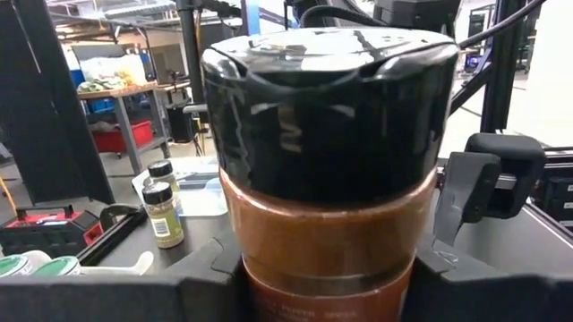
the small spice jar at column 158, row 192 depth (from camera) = 45.9 centimeters.
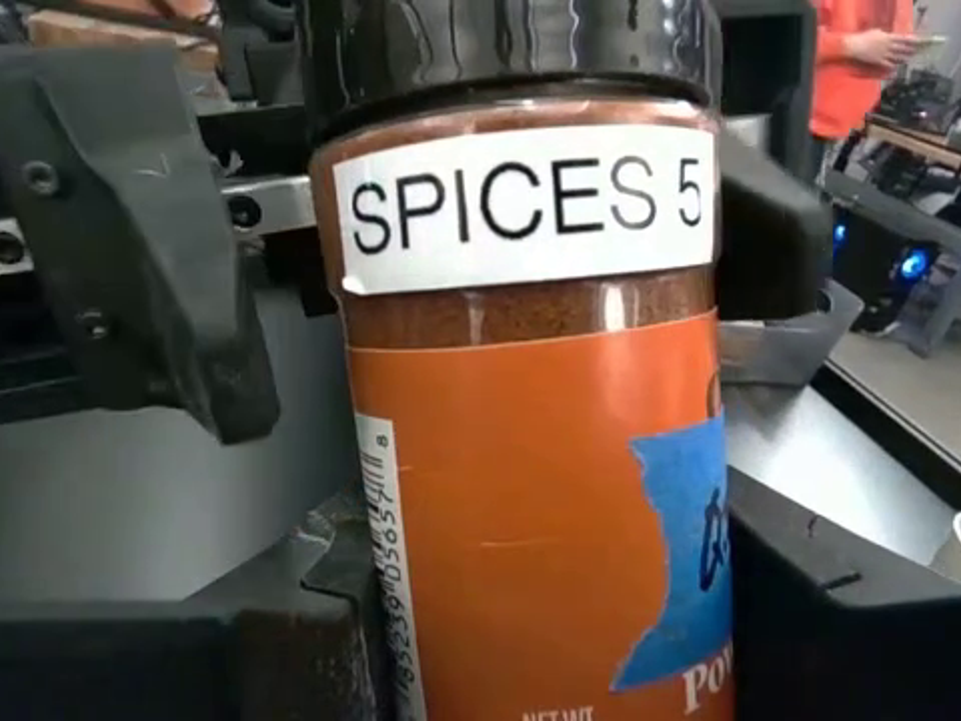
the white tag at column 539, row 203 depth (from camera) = 5.4 centimeters.
